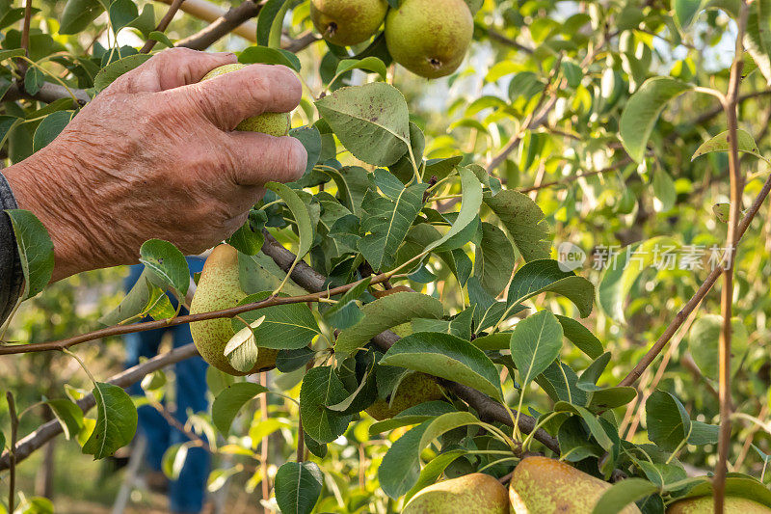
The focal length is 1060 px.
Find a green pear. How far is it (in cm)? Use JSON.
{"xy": [220, 299], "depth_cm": 73.2}
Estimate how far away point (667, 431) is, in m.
0.671
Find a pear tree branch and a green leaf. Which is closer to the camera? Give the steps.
Pear tree branch: pixel (389, 339), depth: about 68.8 cm
Green leaf: pixel (445, 360), depth: about 59.2 cm
Compare the depths: 59.2 < 68.8
Answer: green leaf
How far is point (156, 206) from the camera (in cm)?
72.0
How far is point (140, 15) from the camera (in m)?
0.910
